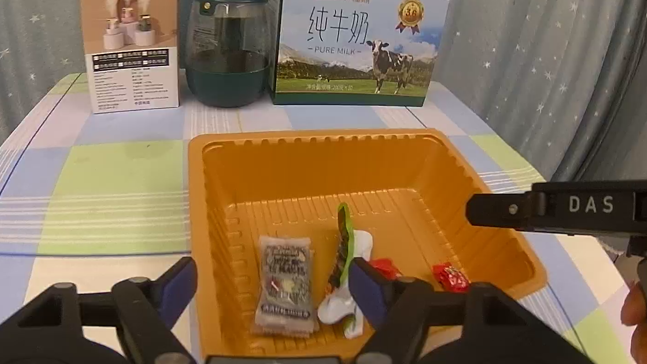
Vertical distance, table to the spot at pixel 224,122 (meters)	0.000
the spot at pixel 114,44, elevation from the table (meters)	0.103
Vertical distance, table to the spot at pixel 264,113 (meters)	0.000
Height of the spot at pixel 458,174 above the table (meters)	0.058
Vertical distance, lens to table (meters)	0.240
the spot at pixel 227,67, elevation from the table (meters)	0.063
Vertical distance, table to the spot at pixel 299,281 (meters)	0.022
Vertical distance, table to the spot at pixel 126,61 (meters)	0.076
